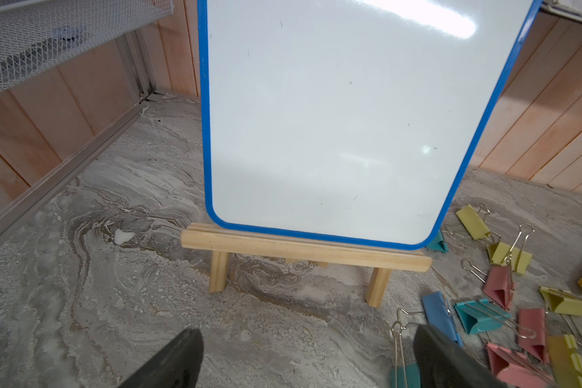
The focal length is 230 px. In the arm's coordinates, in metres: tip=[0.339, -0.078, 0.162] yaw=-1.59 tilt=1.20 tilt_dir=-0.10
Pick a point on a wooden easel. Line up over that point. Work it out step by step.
Wooden easel: at (208, 237)
Spot straight below the gripper: (277, 378)
Error right in the picture ≈ -0.072 m
Error up in the picture ≈ 0.079 m
Picture right, in the arm's axes = (cos(yaw), sin(yaw)) = (cos(-1.59), sin(-1.59)) = (-0.019, -1.000)
Picture up, in the arm's axes = (-sin(yaw), cos(yaw)) = (1.000, -0.019)
Move = error right × picture right + error up × picture up = -0.072 × (-0.019, -1.000) + 0.079 × (1.000, -0.019) = (0.080, 0.070) m
Goal = tip + move = (0.339, -0.078) + (0.080, 0.070) = (0.419, -0.008) m
Distance to move = √(0.080² + 0.070²) = 0.106 m
Lined up before moving (within 0.02 m)? 0.106 ≥ 0.02, so no
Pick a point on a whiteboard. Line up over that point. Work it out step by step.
Whiteboard: at (351, 93)
Spot straight below the gripper: (277, 378)
Error right in the picture ≈ 0.022 m
Error up in the picture ≈ 0.135 m
Picture right, in the arm's axes = (cos(yaw), sin(yaw)) = (cos(-1.59), sin(-1.59)) = (-0.019, -1.000)
Picture up, in the arm's axes = (-sin(yaw), cos(yaw)) = (1.000, -0.019)
Move = error right × picture right + error up × picture up = 0.022 × (-0.019, -1.000) + 0.135 × (1.000, -0.019) = (0.135, -0.025) m
Goal = tip + move = (0.339, -0.078) + (0.135, -0.025) = (0.474, -0.103) m
Distance to move = √(0.135² + (-0.025)²) = 0.137 m
Lined up before moving (within 0.02 m)? 0.137 ≥ 0.02, so no
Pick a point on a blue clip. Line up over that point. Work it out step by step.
Blue clip: at (483, 316)
Spot straight below the gripper: (277, 378)
Error right in the picture ≈ 0.236 m
Error up in the picture ≈ 0.058 m
Picture right, in the arm's axes = (cos(yaw), sin(yaw)) = (cos(-1.59), sin(-1.59)) = (-0.019, -1.000)
Picture up, in the arm's axes = (-sin(yaw), cos(yaw)) = (1.000, -0.019)
Move = error right × picture right + error up × picture up = 0.236 × (-0.019, -1.000) + 0.058 × (1.000, -0.019) = (0.054, -0.237) m
Goal = tip + move = (0.339, -0.078) + (0.054, -0.237) = (0.393, -0.315) m
Distance to move = √(0.054² + (-0.237)²) = 0.243 m
Lined up before moving (within 0.02 m)? 0.243 ≥ 0.02, so no
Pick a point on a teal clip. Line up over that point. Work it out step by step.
Teal clip: at (440, 245)
Spot straight below the gripper: (277, 378)
Error right in the picture ≈ 0.225 m
Error up in the picture ≈ 0.152 m
Picture right, in the arm's axes = (cos(yaw), sin(yaw)) = (cos(-1.59), sin(-1.59)) = (-0.019, -1.000)
Picture up, in the arm's axes = (-sin(yaw), cos(yaw)) = (1.000, -0.019)
Move = error right × picture right + error up × picture up = 0.225 × (-0.019, -1.000) + 0.152 × (1.000, -0.019) = (0.148, -0.228) m
Goal = tip + move = (0.339, -0.078) + (0.148, -0.228) = (0.487, -0.306) m
Distance to move = √(0.148² + (-0.228)²) = 0.272 m
Lined up before moving (within 0.02 m)? 0.272 ≥ 0.02, so no
